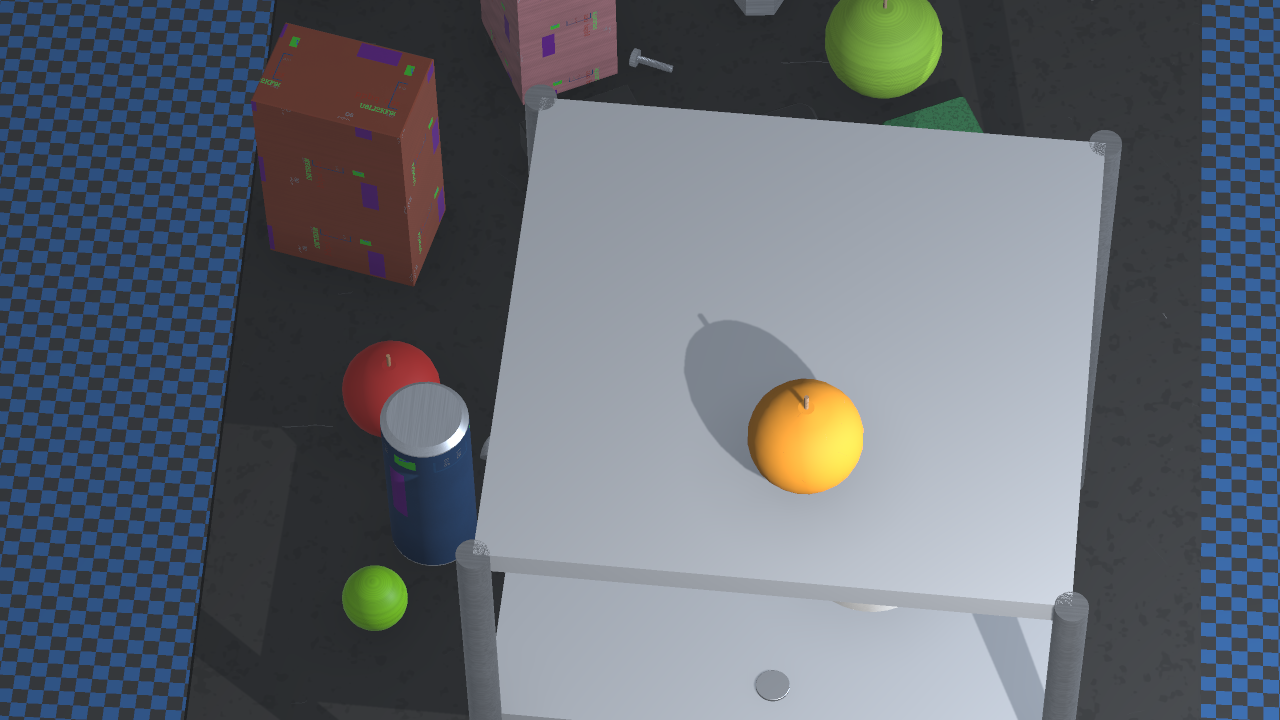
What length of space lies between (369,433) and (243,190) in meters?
0.938

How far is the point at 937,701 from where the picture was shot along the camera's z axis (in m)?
2.845

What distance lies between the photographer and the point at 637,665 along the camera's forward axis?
286.0cm

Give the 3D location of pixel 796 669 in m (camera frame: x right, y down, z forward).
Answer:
(0.088, 0.174, 2.857)

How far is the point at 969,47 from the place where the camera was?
10.917 ft

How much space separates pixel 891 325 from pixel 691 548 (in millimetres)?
179

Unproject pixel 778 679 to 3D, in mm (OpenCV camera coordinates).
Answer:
(78, 179, 2852)

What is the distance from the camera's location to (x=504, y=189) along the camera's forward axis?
10.730ft

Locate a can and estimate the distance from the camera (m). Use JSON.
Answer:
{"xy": [428, 472], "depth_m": 3.021}

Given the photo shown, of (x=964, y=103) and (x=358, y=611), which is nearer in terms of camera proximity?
(x=358, y=611)

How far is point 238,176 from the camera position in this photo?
4.064 m

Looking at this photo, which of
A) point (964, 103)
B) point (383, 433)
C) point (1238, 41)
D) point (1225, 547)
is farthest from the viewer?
point (1238, 41)

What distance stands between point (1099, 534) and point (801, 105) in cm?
36.8

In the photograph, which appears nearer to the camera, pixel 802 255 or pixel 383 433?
pixel 802 255

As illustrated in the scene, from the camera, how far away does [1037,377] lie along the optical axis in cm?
275.8

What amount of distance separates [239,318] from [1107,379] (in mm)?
550

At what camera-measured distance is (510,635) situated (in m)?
2.872

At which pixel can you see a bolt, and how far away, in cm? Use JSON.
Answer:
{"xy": [647, 61], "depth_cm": 331.5}

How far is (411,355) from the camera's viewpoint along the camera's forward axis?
10.296 ft
